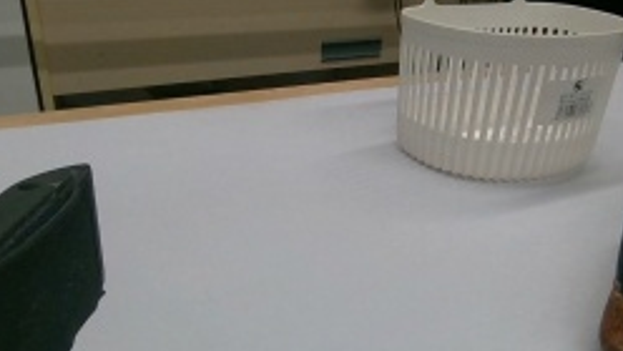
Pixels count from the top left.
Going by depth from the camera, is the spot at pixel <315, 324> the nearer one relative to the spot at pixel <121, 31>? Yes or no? yes
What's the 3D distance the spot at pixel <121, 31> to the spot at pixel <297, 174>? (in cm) 119.2
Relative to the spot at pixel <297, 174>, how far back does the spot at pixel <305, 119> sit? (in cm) 9.7
